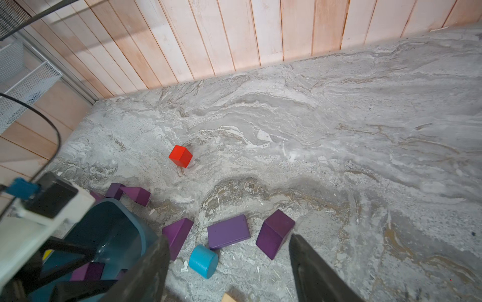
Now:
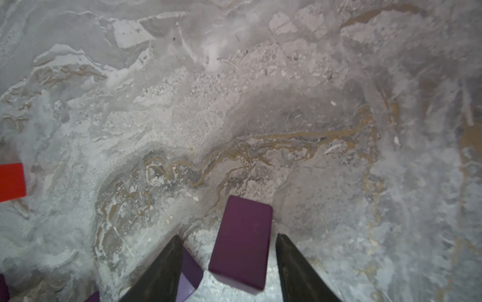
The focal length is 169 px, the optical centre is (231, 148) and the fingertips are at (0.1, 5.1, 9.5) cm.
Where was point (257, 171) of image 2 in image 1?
[294, 205]
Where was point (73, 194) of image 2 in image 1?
[207, 176]
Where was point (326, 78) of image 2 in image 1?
[334, 185]
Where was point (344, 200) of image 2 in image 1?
[328, 235]
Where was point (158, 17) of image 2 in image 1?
[277, 136]
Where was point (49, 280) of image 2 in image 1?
[171, 206]
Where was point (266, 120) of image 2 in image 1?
[305, 188]
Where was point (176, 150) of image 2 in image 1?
[262, 181]
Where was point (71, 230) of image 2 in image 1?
[197, 190]
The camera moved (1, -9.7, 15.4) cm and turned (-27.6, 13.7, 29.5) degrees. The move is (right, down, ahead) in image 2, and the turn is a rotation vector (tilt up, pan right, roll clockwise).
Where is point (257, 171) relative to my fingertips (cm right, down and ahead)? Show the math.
Same point in image 1: (294, 205)
Lens distortion: small, but non-square pixels can throw off triangulation
Depth by eye ≈ 10.9 cm
Right of the camera ≈ 1.7 cm
Down from the camera ≈ 1.3 cm
Offset = (right, down, depth) - fingertips = (1.7, 1.3, 10.9) - (0.1, 5.1, 9.5) = (1.6, -3.8, 1.4) cm
Between the fingers? no
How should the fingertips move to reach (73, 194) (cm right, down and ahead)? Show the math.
Same point in image 1: (207, 176)
Lens distortion: small
Without the rotation = (207, 176) rotated by (27.6, -13.7, -29.5) degrees = (161, 115)
Disparity in x = 161 - 73 = 88 px
Pixels from centre = 161 - 231 = -70 px
Depth = (focal length × move right - pixels from centre × move ahead) / disparity = (169 × 1 - (-70) × 15.4) / 88 = (169 - (-1078)) / 88 = 1247 / 88 = 14.2 cm
Right of the camera ≈ -13.3 cm
Down from the camera ≈ 3.6 cm
Offset = (right, down, depth) - fingertips = (-13.3, 3.6, 14.2) - (0.1, 5.1, 9.5) = (-13.4, -1.5, 4.7) cm
Between the fingers? no
